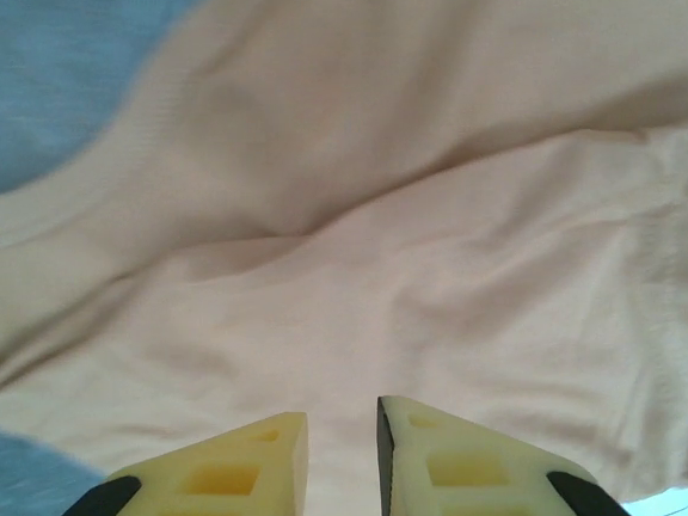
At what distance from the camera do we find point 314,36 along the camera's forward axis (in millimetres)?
124

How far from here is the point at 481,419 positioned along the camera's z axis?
176 mm

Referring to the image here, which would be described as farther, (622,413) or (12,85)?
(622,413)

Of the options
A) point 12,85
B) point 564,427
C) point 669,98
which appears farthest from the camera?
point 564,427

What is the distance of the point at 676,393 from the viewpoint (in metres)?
0.181

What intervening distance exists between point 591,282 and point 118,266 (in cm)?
15.4

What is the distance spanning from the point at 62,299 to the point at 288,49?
101 mm

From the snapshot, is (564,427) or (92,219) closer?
(92,219)

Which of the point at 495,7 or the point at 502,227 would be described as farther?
the point at 502,227

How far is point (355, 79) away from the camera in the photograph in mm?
129

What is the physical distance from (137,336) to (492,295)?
0.117 metres

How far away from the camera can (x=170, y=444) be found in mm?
165

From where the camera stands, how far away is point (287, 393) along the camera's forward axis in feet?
0.533

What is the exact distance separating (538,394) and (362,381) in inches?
2.61

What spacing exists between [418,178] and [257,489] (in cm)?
10.2

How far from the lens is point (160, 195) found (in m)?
0.134

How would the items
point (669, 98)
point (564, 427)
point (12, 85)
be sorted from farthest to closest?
point (564, 427) → point (669, 98) → point (12, 85)

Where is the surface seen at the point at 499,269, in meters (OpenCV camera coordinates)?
(0.051, 0.004, 0.155)

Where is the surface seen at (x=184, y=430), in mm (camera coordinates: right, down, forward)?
(-56, 60, 164)

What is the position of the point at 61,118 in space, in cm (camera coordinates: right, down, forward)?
(-7.7, -3.8, 12.4)

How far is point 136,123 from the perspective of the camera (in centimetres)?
12.7

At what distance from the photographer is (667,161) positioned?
148 mm

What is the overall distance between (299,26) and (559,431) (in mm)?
170
